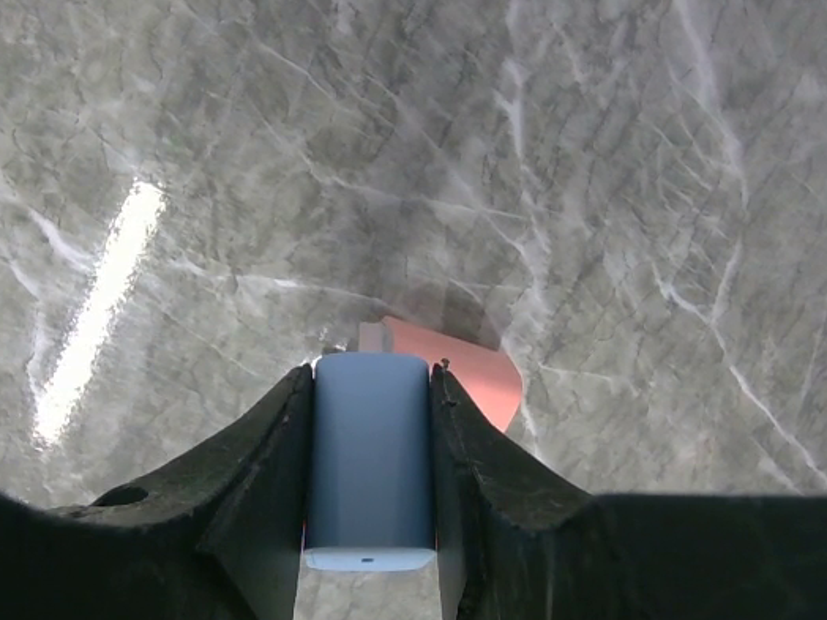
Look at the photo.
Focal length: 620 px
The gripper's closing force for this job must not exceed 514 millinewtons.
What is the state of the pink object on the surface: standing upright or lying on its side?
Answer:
Lying on its side
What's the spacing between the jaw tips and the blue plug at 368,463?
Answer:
27 mm
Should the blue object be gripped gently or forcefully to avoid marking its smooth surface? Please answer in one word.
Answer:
Gently
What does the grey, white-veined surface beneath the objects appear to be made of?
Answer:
Marble or marble-effect material
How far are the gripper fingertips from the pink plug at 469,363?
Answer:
45 mm
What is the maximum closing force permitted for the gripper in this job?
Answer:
The maximum permitted closing force is 514 millinewtons.
